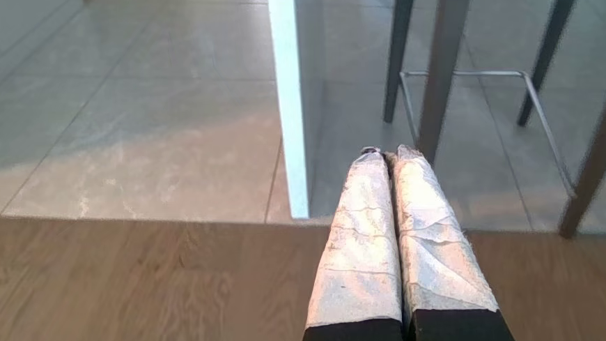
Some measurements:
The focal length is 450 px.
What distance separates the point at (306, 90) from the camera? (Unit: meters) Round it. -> 0.87 m
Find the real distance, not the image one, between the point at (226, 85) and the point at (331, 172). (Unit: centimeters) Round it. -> 52 cm
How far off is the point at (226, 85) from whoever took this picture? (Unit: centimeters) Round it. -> 144 cm
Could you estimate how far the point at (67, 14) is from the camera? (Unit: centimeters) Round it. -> 180 cm
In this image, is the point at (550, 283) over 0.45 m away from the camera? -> yep
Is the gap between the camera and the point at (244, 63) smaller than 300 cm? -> yep
